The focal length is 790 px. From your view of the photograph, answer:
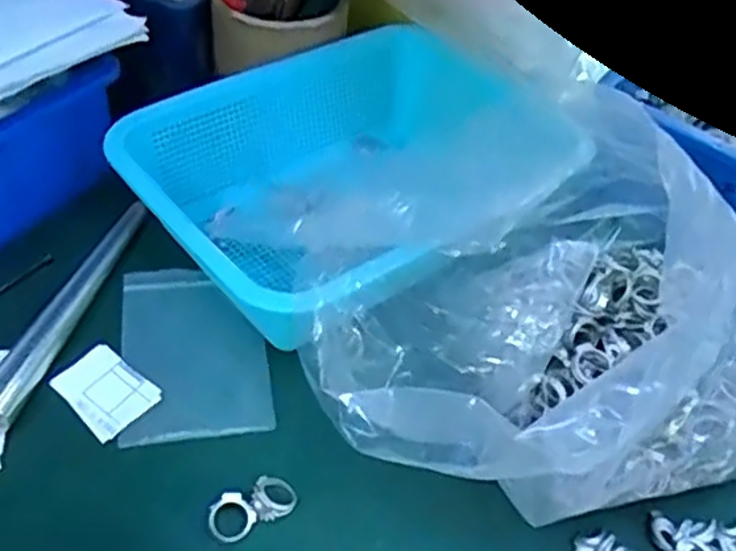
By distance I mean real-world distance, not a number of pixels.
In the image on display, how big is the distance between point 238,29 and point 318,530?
1.068ft

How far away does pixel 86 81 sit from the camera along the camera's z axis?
478mm

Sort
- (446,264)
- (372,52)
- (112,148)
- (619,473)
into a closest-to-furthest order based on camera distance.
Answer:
(619,473) < (446,264) < (112,148) < (372,52)

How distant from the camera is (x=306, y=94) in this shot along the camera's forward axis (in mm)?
542

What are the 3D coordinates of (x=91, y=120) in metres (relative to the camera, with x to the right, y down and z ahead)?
(-0.173, -0.097, 0.495)

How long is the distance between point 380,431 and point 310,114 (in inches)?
12.12

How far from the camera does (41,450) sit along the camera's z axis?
0.403m

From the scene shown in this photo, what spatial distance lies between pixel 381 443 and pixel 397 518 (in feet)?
0.407

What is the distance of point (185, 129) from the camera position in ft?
1.605

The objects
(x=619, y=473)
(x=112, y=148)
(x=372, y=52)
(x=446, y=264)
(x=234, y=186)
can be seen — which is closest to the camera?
(x=619, y=473)

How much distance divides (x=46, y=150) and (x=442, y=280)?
0.262m

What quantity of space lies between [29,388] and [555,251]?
0.284 m

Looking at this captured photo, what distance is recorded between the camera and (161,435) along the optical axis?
0.411 m

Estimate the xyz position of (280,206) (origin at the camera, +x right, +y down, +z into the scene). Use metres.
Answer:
(-0.055, -0.044, 0.500)

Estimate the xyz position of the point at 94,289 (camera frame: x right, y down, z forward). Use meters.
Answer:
(-0.163, 0.008, 0.470)

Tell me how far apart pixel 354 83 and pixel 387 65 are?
29 mm

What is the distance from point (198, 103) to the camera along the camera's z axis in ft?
1.650

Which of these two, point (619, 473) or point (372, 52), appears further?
point (372, 52)

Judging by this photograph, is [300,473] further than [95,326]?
No

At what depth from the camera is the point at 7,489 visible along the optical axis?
0.387 m

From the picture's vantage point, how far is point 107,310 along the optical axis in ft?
1.534

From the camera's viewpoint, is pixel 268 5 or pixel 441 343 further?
pixel 268 5

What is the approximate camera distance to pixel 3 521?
376 mm
